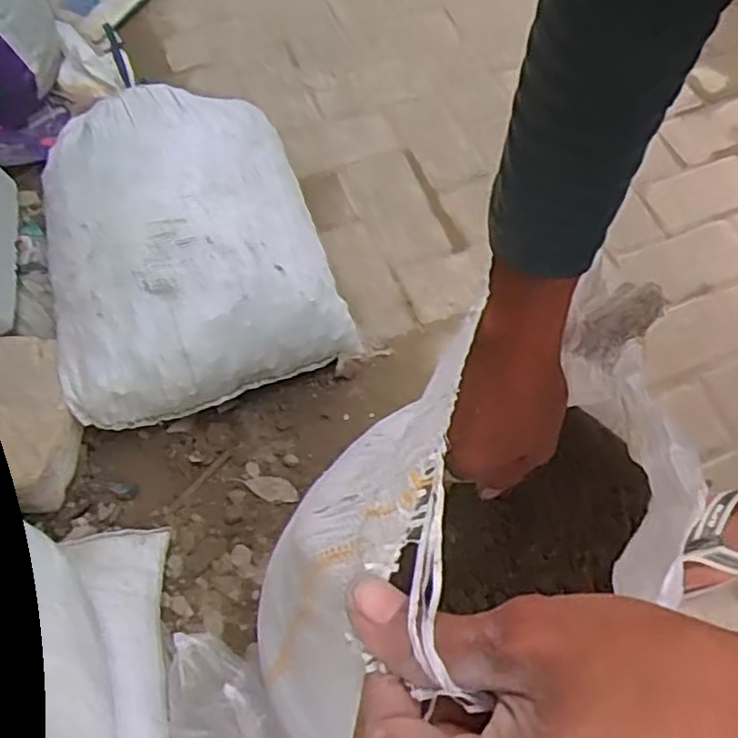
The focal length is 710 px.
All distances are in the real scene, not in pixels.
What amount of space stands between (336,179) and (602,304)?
2.321ft

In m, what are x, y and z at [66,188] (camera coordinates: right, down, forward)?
(-0.376, -0.225, 0.878)

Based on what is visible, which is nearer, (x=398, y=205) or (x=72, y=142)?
(x=72, y=142)

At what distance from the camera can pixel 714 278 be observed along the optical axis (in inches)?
41.21

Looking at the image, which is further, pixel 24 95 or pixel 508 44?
pixel 508 44

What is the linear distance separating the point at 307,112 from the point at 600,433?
0.788 m

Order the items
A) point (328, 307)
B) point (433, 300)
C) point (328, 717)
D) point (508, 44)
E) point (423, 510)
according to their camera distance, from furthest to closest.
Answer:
point (508, 44), point (433, 300), point (328, 307), point (328, 717), point (423, 510)

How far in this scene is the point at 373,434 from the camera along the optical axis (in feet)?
1.921

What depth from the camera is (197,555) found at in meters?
0.819

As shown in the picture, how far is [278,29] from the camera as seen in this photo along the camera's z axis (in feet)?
4.002

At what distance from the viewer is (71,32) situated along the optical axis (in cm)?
121.8

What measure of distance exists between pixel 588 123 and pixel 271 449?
0.642m

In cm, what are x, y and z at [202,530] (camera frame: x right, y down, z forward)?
(-19.7, 19.1, 83.3)

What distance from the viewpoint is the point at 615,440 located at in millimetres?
565

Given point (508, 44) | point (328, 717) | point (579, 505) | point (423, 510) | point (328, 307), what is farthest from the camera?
point (508, 44)

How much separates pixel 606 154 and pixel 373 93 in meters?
0.904

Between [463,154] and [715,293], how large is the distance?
42.5 cm

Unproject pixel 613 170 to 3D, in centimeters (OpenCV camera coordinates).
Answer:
(12.6, -10.2, 36.1)

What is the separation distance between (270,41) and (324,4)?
0.397 feet

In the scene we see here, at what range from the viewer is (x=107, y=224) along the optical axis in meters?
0.849

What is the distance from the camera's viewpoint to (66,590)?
1.973 ft

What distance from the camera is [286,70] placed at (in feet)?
3.849

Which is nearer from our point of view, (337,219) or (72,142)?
(72,142)
